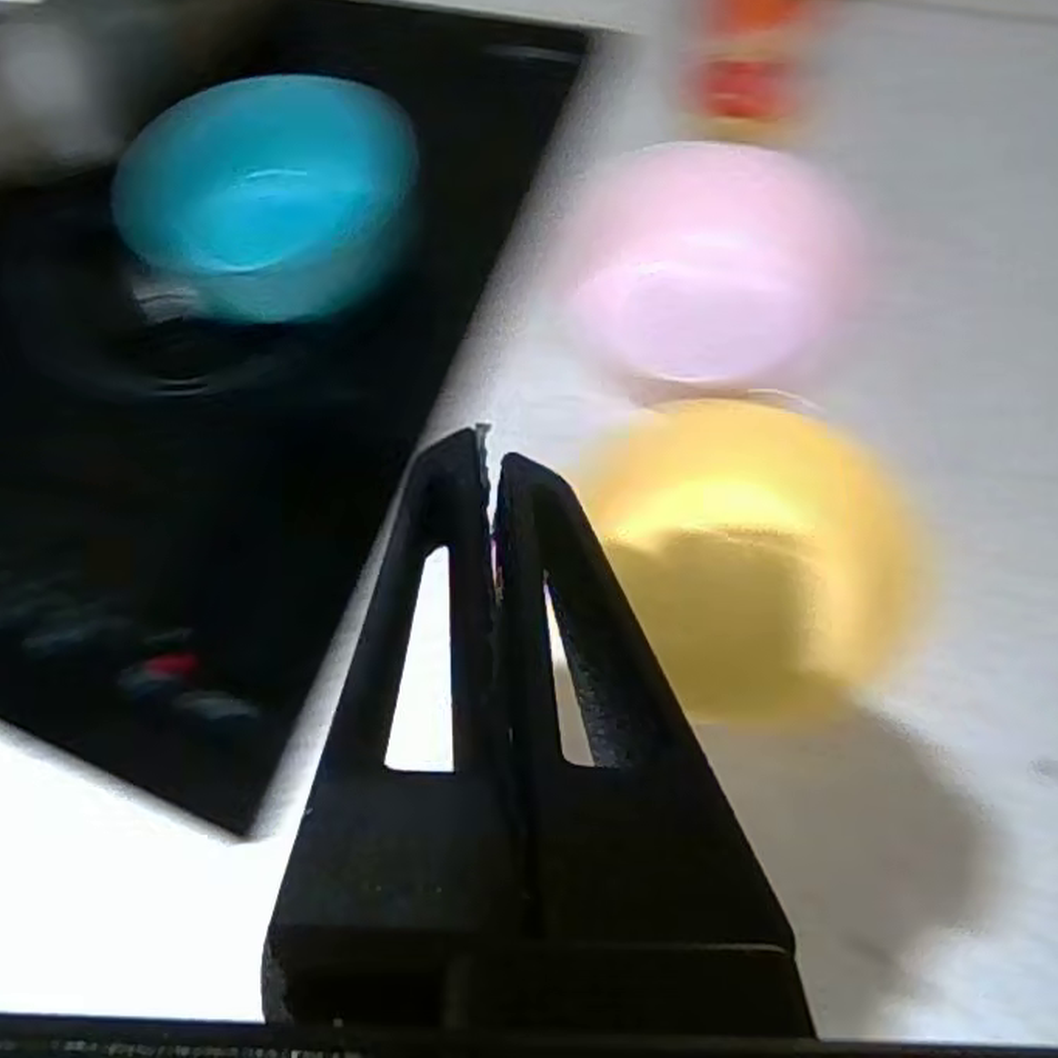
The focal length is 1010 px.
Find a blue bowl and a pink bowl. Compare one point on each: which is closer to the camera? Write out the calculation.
Blue bowl: at (265, 192), depth: about 49.6 cm
Pink bowl: at (707, 261), depth: about 44.4 cm
Compare the depths: 44.4 < 49.6
Closer to the camera: pink bowl
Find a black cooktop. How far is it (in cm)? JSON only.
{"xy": [41, 532], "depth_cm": 44.4}
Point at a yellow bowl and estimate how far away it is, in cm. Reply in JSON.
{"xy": [755, 556], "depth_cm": 37.6}
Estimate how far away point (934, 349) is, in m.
0.406
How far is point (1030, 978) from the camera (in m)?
0.299
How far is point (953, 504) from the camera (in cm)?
37.4
